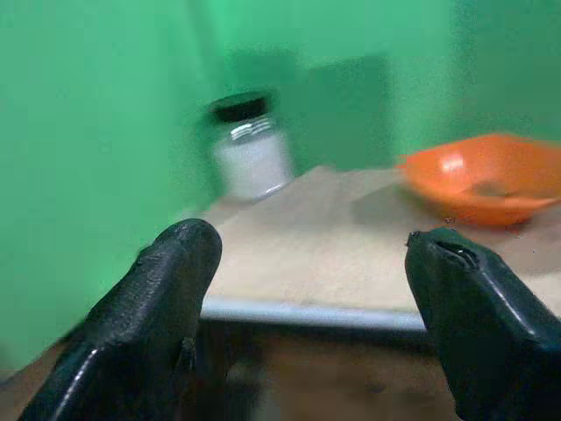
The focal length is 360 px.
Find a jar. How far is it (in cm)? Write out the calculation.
Pixel: (250, 149)
Endpoints: (214, 153), (285, 139)
Size in the image = √((285 - 214)² + (153 - 139)²) = 72 px
Real size ≈ 11.4 cm
Depth = focal length × real size / size in the image = 360 × 11.4 / 72 = 57.0 cm
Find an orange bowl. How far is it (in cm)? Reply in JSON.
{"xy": [492, 179], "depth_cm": 44.4}
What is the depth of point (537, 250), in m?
0.34
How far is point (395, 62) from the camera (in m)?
0.50
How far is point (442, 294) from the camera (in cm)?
8.1
